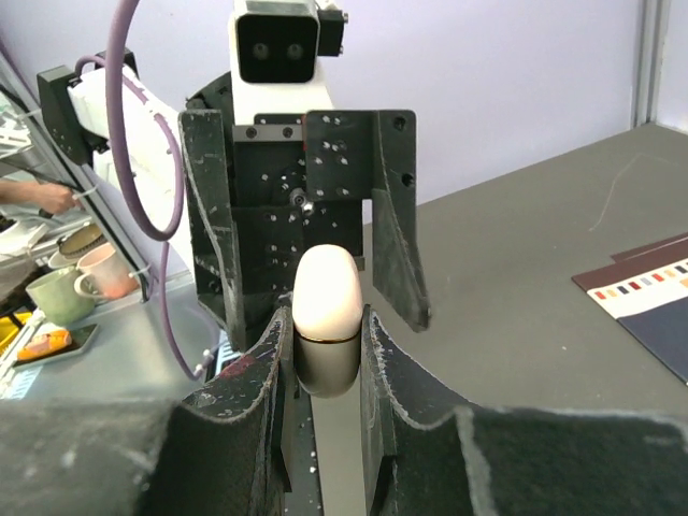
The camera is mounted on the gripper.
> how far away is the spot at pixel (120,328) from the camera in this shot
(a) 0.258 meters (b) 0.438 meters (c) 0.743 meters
c
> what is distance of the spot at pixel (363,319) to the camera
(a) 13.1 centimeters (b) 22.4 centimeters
a
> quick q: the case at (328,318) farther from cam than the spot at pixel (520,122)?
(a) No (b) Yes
a
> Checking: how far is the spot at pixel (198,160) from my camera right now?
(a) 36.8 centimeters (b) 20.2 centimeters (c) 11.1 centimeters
b
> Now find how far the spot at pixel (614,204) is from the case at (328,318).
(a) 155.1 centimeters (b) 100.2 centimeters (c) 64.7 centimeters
c
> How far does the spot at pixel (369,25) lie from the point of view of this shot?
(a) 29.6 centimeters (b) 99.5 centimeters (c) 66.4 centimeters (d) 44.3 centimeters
c
